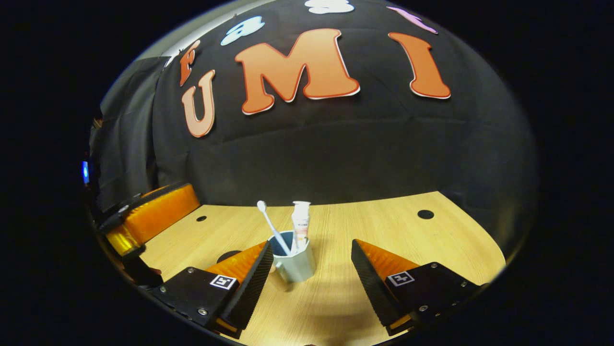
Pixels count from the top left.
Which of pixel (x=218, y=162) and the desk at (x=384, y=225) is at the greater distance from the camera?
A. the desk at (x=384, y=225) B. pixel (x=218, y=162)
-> B. pixel (x=218, y=162)
